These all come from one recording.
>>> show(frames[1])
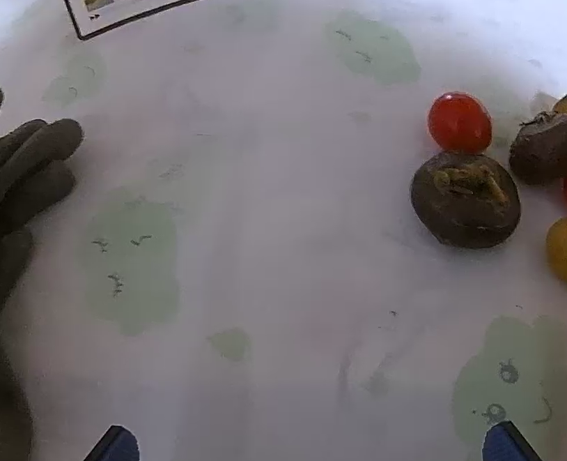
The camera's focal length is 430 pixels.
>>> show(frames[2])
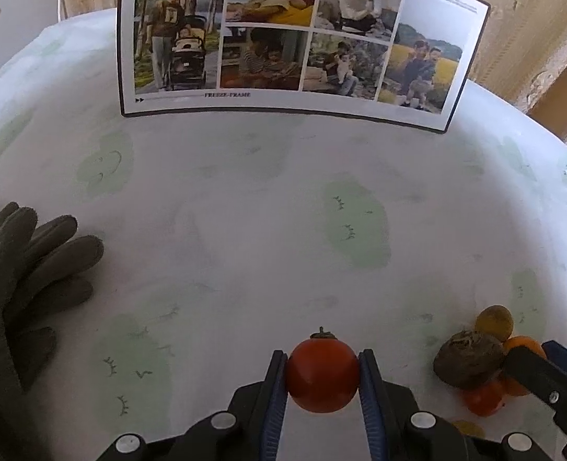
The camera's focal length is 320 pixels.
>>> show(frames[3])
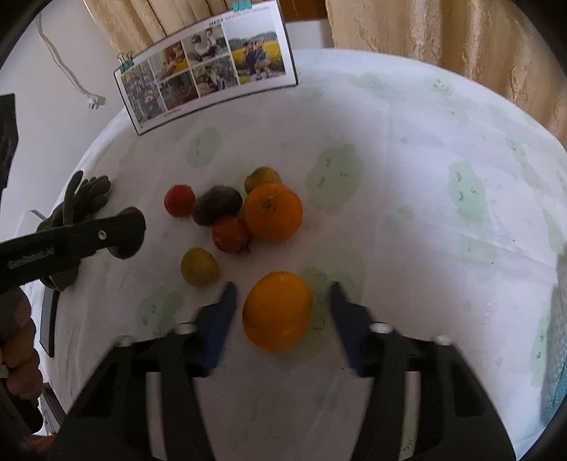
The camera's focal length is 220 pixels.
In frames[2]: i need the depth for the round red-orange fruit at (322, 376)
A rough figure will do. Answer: 10 cm
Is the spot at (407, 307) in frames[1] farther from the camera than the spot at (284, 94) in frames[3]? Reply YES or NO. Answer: NO
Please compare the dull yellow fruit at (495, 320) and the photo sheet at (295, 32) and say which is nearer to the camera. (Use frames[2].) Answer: the dull yellow fruit
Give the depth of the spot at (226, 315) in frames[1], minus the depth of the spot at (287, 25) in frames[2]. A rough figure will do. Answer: -6 cm
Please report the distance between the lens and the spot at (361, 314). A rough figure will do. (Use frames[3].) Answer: 9 cm
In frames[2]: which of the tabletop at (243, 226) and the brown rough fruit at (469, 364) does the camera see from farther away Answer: the tabletop
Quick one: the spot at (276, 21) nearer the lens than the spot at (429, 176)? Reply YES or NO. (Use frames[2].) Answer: YES
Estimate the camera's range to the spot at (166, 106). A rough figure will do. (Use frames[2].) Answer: 24 cm
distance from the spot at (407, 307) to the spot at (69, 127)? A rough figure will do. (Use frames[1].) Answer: 17 cm
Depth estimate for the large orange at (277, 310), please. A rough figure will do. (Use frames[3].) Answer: 10 cm
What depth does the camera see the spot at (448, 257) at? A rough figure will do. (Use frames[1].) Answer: 15 cm
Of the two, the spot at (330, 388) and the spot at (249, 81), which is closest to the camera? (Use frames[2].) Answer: the spot at (330, 388)
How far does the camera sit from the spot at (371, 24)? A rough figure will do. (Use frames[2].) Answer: 21 cm
